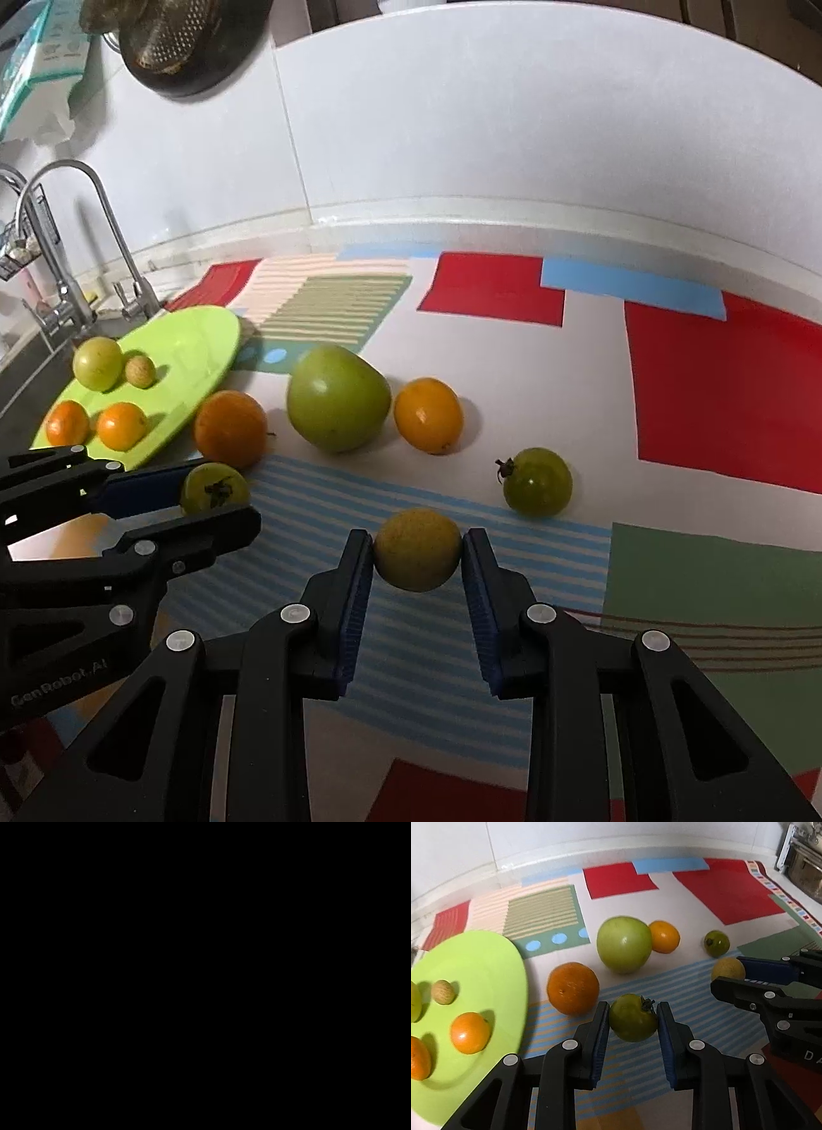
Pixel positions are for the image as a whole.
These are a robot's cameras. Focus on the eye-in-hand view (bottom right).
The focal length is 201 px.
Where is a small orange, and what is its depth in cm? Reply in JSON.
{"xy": [664, 936], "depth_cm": 19.1}
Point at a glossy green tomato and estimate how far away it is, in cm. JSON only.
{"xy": [633, 1022], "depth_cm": 10.5}
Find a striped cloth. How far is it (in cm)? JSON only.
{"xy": [717, 891], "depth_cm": 30.6}
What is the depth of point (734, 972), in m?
0.141
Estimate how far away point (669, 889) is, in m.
0.301
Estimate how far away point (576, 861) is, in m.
0.303
